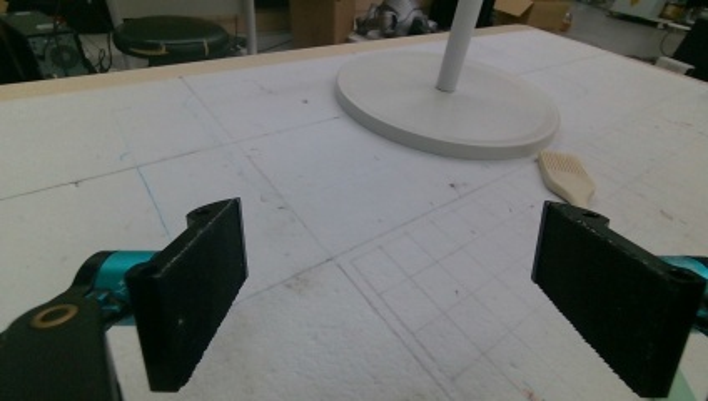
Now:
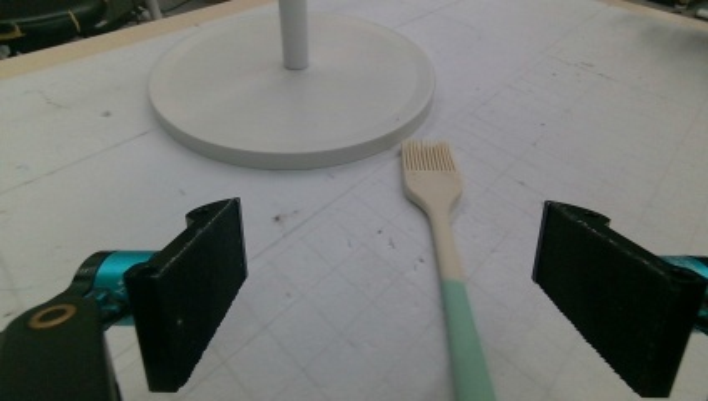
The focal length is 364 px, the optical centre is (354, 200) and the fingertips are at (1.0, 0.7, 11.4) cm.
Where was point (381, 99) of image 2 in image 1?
[518, 120]
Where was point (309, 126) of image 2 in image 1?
[466, 129]
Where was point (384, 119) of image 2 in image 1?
[524, 133]
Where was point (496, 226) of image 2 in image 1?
[625, 219]
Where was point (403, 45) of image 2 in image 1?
[528, 87]
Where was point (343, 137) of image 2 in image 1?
[495, 140]
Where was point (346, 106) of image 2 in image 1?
[491, 121]
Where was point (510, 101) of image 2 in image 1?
[620, 139]
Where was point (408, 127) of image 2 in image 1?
[541, 143]
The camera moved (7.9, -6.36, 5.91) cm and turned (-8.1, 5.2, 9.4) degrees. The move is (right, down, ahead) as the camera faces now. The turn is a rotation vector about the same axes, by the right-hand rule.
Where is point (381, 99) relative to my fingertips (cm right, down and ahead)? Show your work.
Same point in image 1: (518, 120)
Lens distortion: small
With the camera's turn undone = (518, 120) rotated by (8.1, -5.2, -9.4) degrees = (467, 44)
Parallax in x = 467 - 381 = 86 px
Pixels from centre = 467 - 354 = 113 px
Depth = (focal length * move right - pixels from centre * move ahead) / parallax = (364 * 7.9 - 113 * 5.91) / 86 = (2875.6 - 667.83) / 86 = 2207.77 / 86 = 25.7 cm
Right of the camera = (x - centre x) * depth / focal length = (381 - 354) * 25.7 / 364 = 1.9 cm
Down from the camera = (y - centre y) * depth / focal length = (99 - 200) * 25.7 / 364 = -7.1 cm
Offset = (right, down, depth) - fingertips = (1.9, -7.1, 25.7) - (1.0, 0.7, 11.4) = (0.9, -7.8, 14.3) cm
If I closed now, would that point be between the fingertips? no
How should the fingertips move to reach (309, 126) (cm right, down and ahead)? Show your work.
Same point in image 1: (466, 129)
Lens distortion: small
With the camera's turn undone = (466, 129) rotated by (8.1, -5.2, -9.4) degrees = (417, 61)
Parallax in x = 417 - 309 = 108 px
Pixels from centre = 417 - 354 = 63 px
Depth = (focal length * move right - pixels from centre * move ahead) / parallax = (364 * 7.9 - 63 * 5.91) / 108 = (2875.6 - 372.33) / 108 = 2503.27 / 108 = 23.2 cm
Right of the camera = (x - centre x) * depth / focal length = (309 - 354) * 23.2 / 364 = -2.9 cm
Down from the camera = (y - centre y) * depth / focal length = (126 - 200) * 23.2 / 364 = -4.7 cm
Offset = (right, down, depth) - fingertips = (-2.9, -4.7, 23.2) - (1.0, 0.7, 11.4) = (-3.9, -5.4, 11.8) cm
If I closed now, would that point be between the fingertips? no
